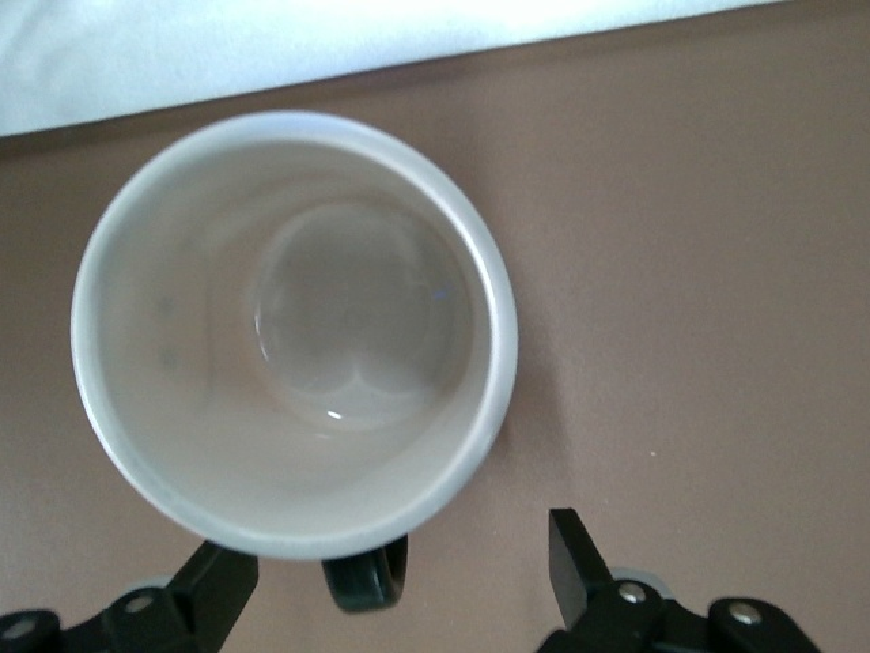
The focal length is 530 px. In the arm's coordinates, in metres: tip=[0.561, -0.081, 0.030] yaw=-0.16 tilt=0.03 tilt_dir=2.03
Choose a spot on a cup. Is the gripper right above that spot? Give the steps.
Cup: pixel (294, 313)
Spot straight below the gripper: (403, 520)
Offset right in the image ≈ -0.042 m
Offset up in the image ≈ 0.062 m
Image right, in the arm's axes = (cos(yaw), sin(yaw)) = (cos(-0.16), sin(-0.16)) = (0.987, -0.159)
Image up, in the arm's axes = (-sin(yaw), cos(yaw)) = (0.159, 0.987)
Move = offset right × image right + offset up × image up = -0.042 × (0.987, -0.159) + 0.062 × (0.159, 0.987) = (-0.032, 0.068) m
Goal = tip + move = (0.561, -0.081) + (-0.032, 0.068) = (0.529, -0.013) m
Length of the move = √((-0.032)² + 0.068²) = 0.075 m
Lined up (within 0.02 m)? 0.075 ≥ 0.02, so no
